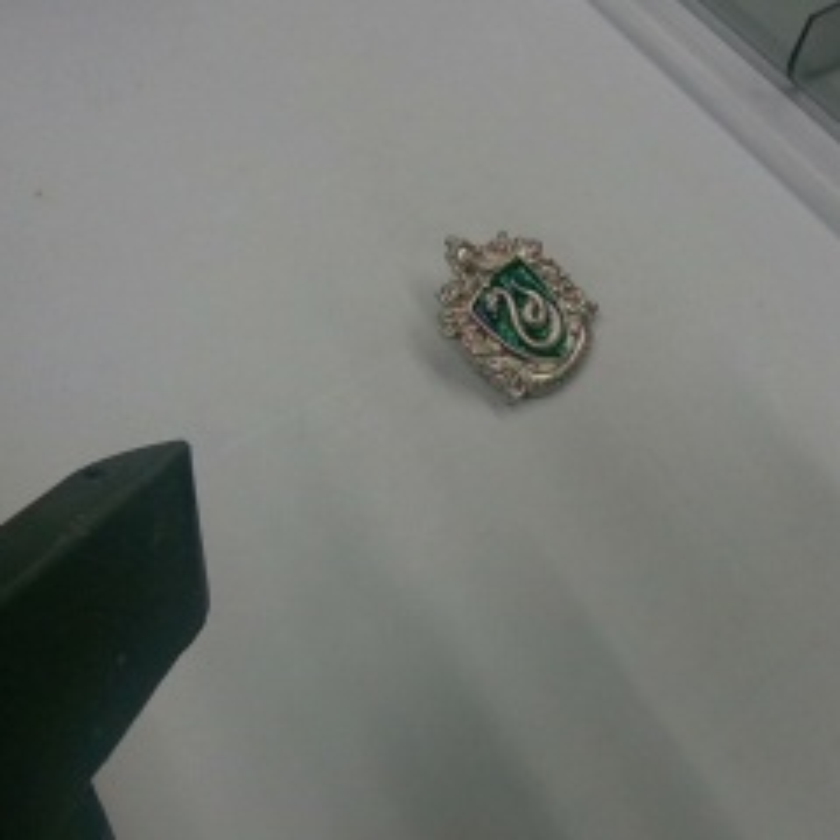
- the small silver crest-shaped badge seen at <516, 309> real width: 39 mm
